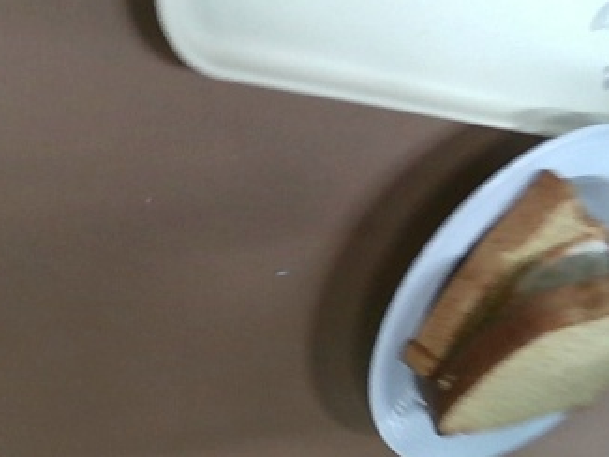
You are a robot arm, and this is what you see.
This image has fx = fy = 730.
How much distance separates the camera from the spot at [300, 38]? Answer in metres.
0.288 m
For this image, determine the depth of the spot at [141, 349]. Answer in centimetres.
32.3 cm
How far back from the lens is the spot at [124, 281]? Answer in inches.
11.8 in
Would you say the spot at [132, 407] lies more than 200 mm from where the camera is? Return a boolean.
True
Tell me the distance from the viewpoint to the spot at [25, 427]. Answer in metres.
0.311 m
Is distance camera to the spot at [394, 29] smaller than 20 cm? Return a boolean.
False
